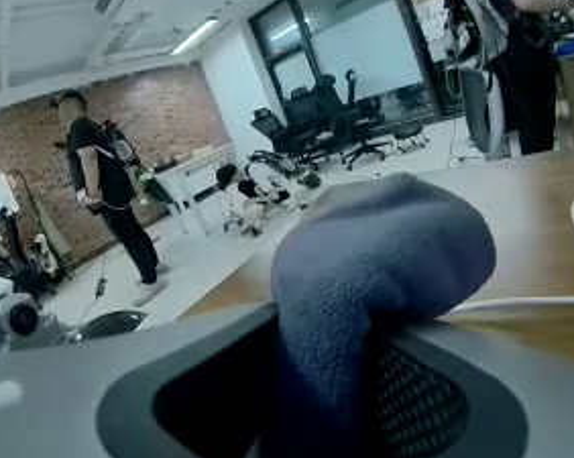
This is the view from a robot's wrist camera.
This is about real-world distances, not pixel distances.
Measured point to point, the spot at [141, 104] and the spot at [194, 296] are 3.96 meters apart.
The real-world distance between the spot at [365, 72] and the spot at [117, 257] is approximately 4.22 meters.
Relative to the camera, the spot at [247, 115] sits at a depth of 5.18 meters.
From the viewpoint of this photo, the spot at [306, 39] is 4.10 meters away.
